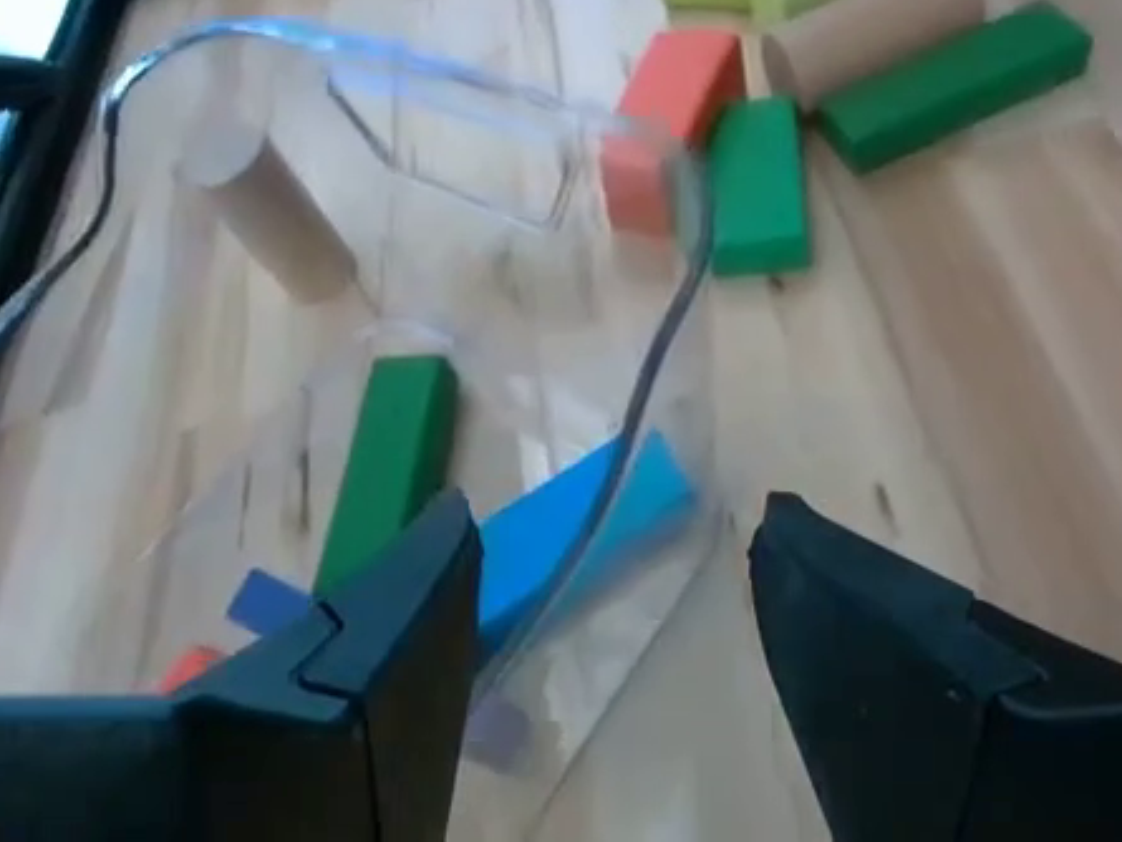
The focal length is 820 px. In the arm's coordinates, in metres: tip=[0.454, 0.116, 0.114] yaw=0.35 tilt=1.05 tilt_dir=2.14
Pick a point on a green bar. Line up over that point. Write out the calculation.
Green bar: pixel (1019, 56)
Spot straight below the gripper: (739, 734)
Gap right in the picture ≈ 0.113 m
Gap up in the picture ≈ 0.175 m
Picture right, in the arm's axes = (cos(yaw), sin(yaw)) = (cos(0.35), sin(0.35)) = (0.939, 0.343)
Picture up, in the arm's axes = (-sin(yaw), cos(yaw)) = (-0.343, 0.939)
Move = gap right * picture right + gap up * picture up = 0.113 * (0.939, 0.343) + 0.175 * (-0.343, 0.939) = (0.046, 0.203) m
Goal = tip + move = (0.454, 0.116) + (0.046, 0.203) = (0.500, 0.319) m
Length of the move = sqrt(0.046^2 + 0.203^2) = 0.208 m
Lined up already (within 0.02 m)? 0.208 >= 0.02, so no
